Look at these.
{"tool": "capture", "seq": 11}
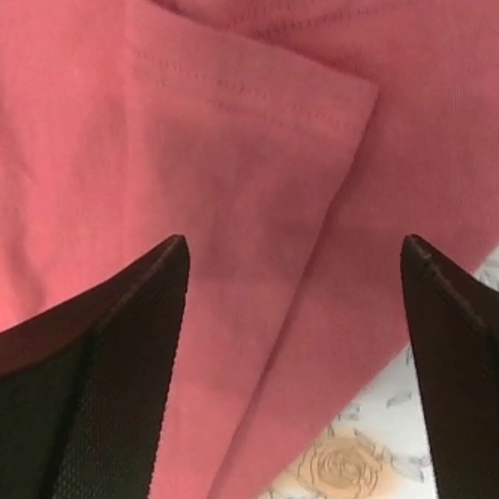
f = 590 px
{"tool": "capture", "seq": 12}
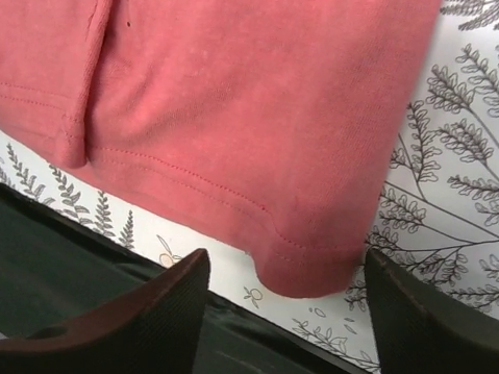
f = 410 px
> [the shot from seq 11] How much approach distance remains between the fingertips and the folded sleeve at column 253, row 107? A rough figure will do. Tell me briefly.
About 42 millimetres along the axis.
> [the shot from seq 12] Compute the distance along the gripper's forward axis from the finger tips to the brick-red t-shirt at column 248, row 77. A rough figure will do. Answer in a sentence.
That'd be 50 millimetres.
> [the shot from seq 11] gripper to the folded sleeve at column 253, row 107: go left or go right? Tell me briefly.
Left, as far as I can tell.
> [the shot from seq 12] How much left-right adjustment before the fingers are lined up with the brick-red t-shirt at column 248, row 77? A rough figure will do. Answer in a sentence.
That's 14 millimetres to the left.
